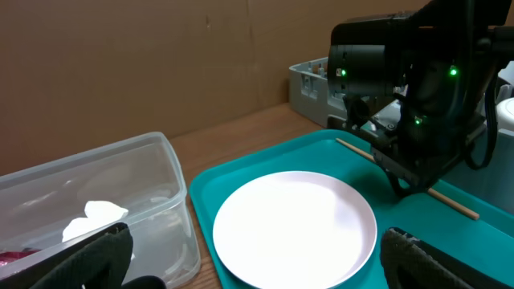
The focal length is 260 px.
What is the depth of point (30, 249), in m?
0.338
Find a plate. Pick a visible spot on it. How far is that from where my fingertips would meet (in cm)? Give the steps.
Where the fingertips would meet: at (255, 237), depth ≈ 9.5 cm
Plate: at (295, 228), depth ≈ 31.4 cm
Ahead = object depth - fingertip depth = 31.4 - 9.5 = 21.9 cm
Right of the fingertips ≈ 4.6 cm
Down from the fingertips ≈ 6.6 cm
Straight-line distance = √(ahead² + right² + down²) = √(21.9² + 4.6² + 6.6²) = 23.3 cm
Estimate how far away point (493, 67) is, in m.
0.193
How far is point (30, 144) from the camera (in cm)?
49.8
